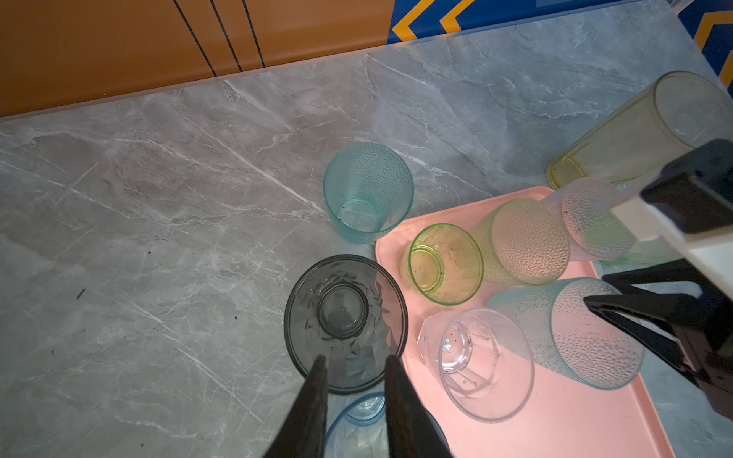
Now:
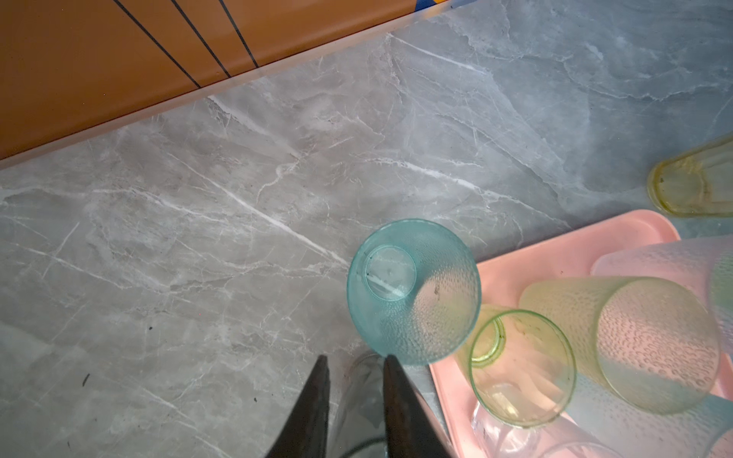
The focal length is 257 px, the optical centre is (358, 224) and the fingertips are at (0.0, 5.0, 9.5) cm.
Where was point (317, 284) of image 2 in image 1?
[298, 226]
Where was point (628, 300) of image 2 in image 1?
[511, 212]
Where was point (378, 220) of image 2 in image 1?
[351, 181]
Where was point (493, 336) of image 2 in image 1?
[436, 272]
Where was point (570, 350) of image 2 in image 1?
[477, 247]
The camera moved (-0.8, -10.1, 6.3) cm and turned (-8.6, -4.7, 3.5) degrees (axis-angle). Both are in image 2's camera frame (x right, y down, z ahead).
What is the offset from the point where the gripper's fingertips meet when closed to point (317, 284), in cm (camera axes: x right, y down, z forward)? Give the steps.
Match in image 1: (298, 226)
Lens distortion: small
Corrected for the turn = (298, 226) rotated by (8.6, 4.7, -3.5) degrees = (319, 190)
Shift in y = 190 − 284 = -94 px
Pixels from centre = 190 − 224 = -34 px
Depth = (focal length × move down − pixels from centre × move ahead) / shift = (257 × (-10.1) − (-34) × 6.3) / (-94) = (-2595.7 − (-214.2)) / (-94) = -2381.5 / (-94) = 25.3 cm
Right of the camera ≈ -4.1 cm
Down from the camera ≈ 5.5 cm
Offset = (right, down, depth) − fingertips = (-4.1, 5.5, 25.3) − (0.0, 5.0, 9.5) = (-4.1, 0.5, 15.8) cm
Between the fingers? no
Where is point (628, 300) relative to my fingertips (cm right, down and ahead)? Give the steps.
Match in image 1: (511, 212)
Lens distortion: small
Corrected for the turn = (511, 212) rotated by (8.6, 4.7, -3.5) degrees = (543, 160)
Shift in y = 160 − 300 = -140 px
Pixels from centre = 160 − 224 = -64 px
Depth = (focal length × move down − pixels from centre × move ahead) / shift = (257 × (-10.1) − (-64) × 6.3) / (-140) = (-2595.7 − (-403.2)) / (-140) = -2192.5 / (-140) = 15.7 cm
Right of the camera ≈ 16.6 cm
Down from the camera ≈ 4.4 cm
Offset = (right, down, depth) − fingertips = (16.6, 4.4, 15.7) − (0.0, 5.0, 9.5) = (16.6, -0.6, 6.2) cm
Between the fingers? no
